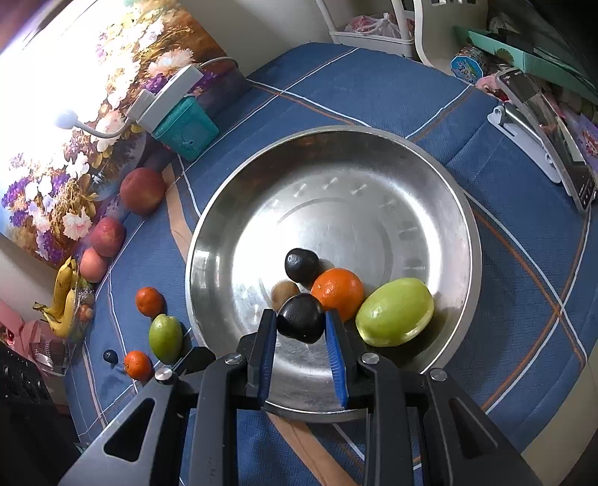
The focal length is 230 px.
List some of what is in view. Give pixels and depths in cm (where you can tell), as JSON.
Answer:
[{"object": "green fruit", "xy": [394, 312], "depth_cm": 11.9}, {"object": "dark fruit", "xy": [302, 265], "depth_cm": 17.0}, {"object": "bowl", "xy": [441, 194], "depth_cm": 13.7}, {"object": "brown fruit", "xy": [283, 294]}]

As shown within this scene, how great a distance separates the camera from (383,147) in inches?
6.50

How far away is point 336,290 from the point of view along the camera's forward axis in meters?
0.14

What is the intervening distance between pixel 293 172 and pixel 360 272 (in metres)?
0.12

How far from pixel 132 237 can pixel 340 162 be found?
0.35 metres

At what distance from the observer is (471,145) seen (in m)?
0.16

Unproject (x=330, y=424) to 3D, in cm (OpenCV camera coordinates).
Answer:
(2.4, 12.6, 13.7)

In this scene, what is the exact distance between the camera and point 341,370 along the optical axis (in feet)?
0.25

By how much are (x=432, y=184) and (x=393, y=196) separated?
0.124ft

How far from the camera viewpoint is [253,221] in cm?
22.0

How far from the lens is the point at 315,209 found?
0.659 feet

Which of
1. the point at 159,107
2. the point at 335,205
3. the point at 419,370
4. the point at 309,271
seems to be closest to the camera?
the point at 419,370

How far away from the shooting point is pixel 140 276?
273 millimetres

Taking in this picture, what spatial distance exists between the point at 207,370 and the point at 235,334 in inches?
4.67

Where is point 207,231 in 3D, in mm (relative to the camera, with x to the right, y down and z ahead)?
(-87, -24, 207)

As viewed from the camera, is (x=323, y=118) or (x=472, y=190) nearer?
(x=472, y=190)

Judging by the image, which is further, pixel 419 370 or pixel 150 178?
pixel 150 178

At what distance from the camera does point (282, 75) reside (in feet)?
1.03
